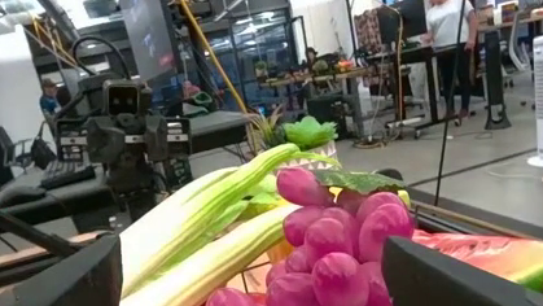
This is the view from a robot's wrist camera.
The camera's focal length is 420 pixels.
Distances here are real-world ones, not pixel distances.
- direct distance the point at [97, 197]–the point at [7, 44]: 508 centimetres.
- the point at [493, 70] z distance from camera: 467 centimetres.
- est. distance the point at [411, 51] to the point at [493, 70]: 84 centimetres.
- 3D distance between the point at [322, 92] and the point at [385, 77]: 79 centimetres.
- the point at [97, 197] depth (from camera): 100 centimetres.
